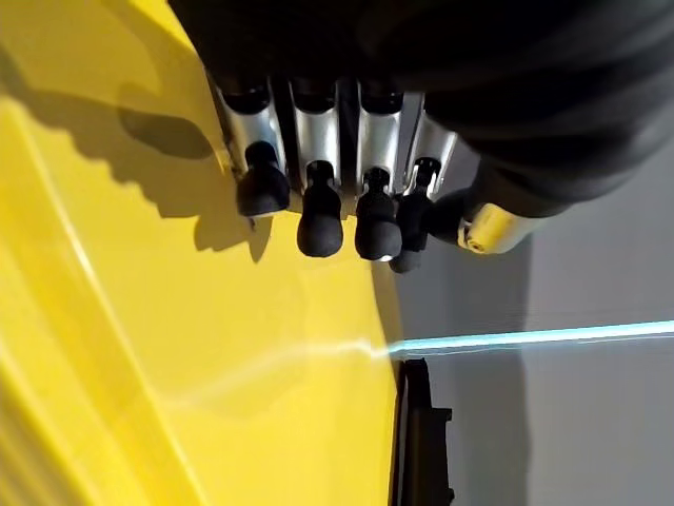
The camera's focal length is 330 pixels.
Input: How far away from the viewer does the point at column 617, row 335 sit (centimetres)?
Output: Somewhere near 77.4 centimetres.
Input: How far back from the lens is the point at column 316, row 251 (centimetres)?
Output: The point at column 316, row 251 sits about 11.4 centimetres away.
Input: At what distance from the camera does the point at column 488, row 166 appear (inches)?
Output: Somewhere near 3.1 inches.
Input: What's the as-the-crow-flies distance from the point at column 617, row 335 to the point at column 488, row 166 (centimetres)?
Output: It's about 94.0 centimetres.
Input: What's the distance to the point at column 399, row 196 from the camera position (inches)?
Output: Looks like 4.9 inches.
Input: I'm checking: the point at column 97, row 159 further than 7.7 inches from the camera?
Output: no
